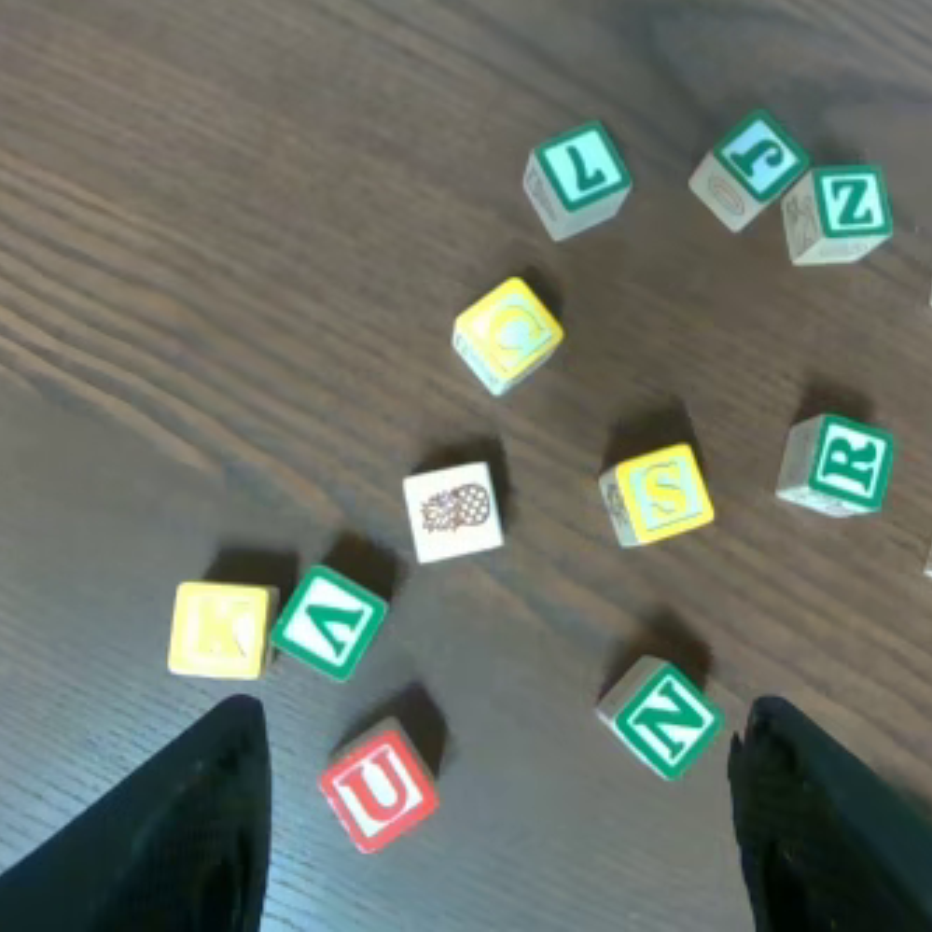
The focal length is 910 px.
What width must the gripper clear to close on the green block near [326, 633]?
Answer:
about 29mm
